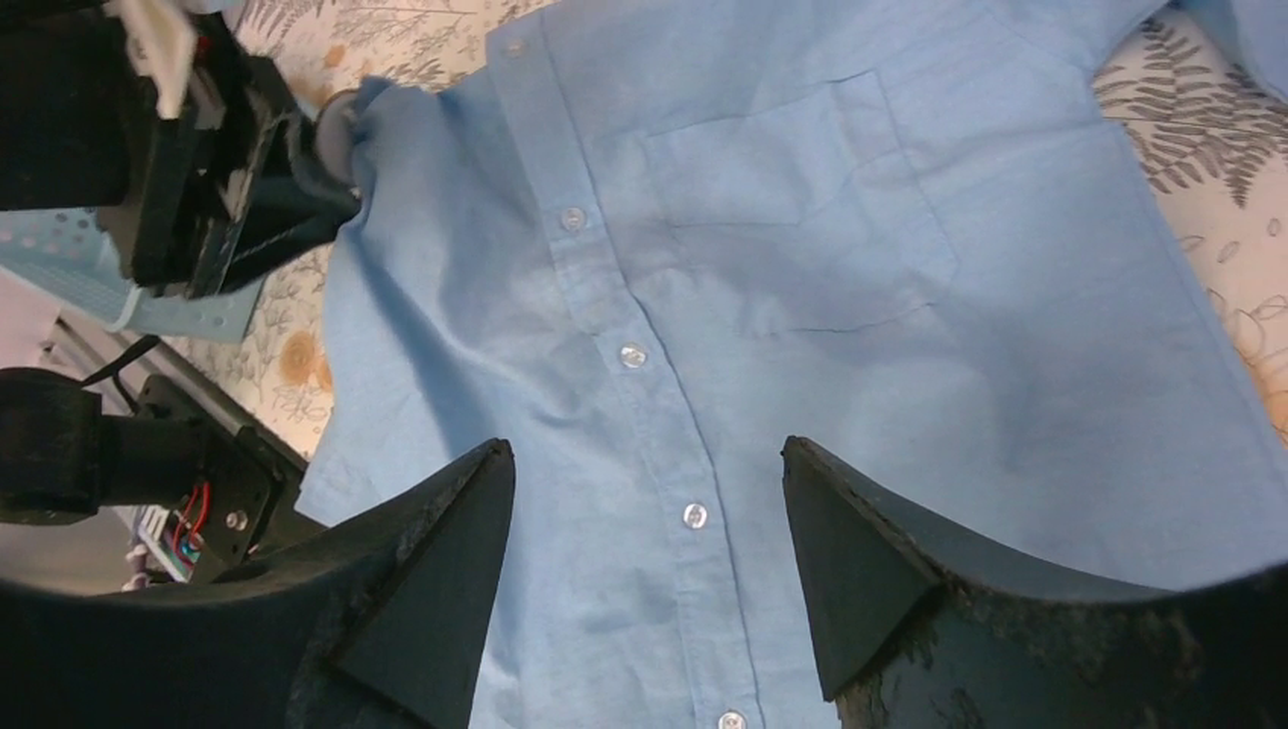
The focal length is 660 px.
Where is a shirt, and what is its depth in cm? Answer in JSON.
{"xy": [763, 220], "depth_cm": 31.2}
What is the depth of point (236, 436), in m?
0.479
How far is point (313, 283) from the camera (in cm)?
47.2
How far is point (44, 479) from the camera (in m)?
0.376
